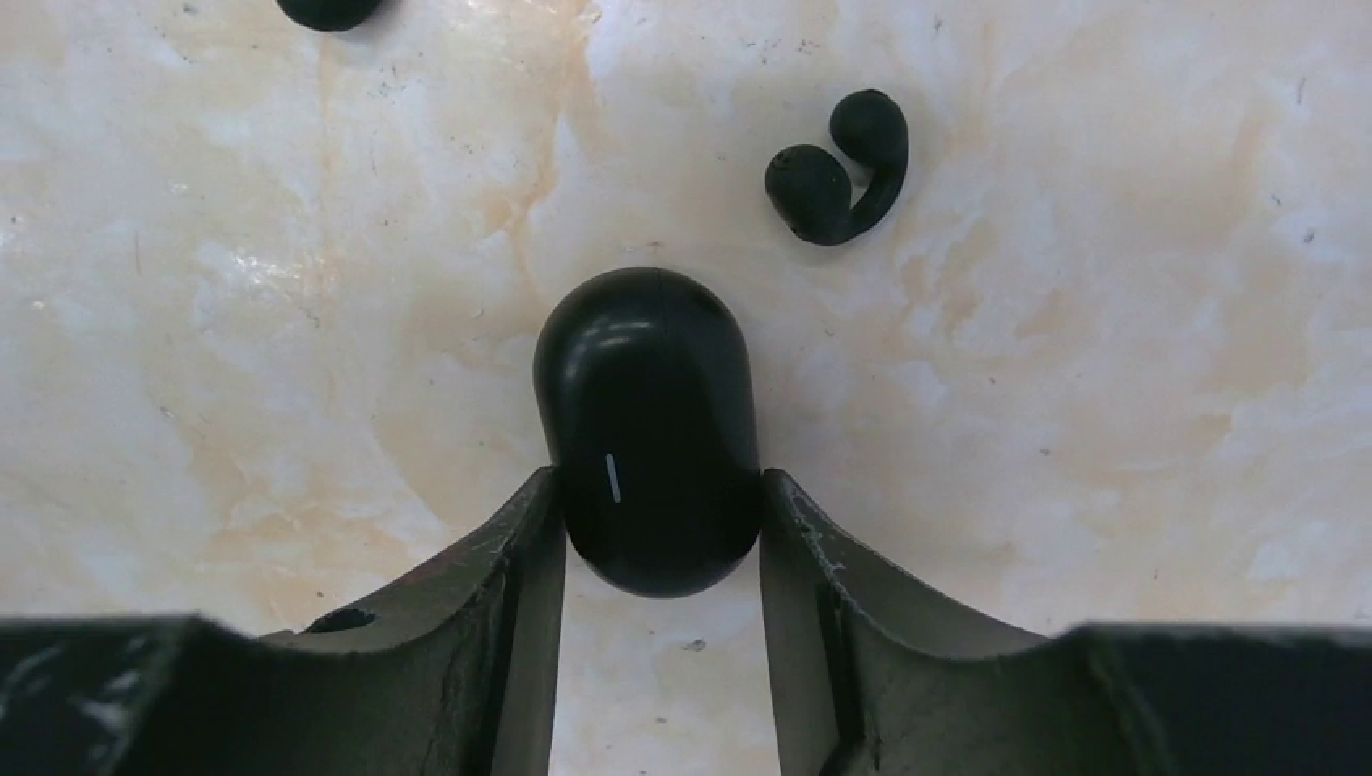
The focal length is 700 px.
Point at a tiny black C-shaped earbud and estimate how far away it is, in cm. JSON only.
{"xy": [838, 170], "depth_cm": 12.1}
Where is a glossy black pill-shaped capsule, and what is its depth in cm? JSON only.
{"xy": [649, 388], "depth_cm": 12.0}
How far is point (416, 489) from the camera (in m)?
0.150
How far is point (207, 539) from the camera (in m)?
0.152
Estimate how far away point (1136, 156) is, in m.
0.133
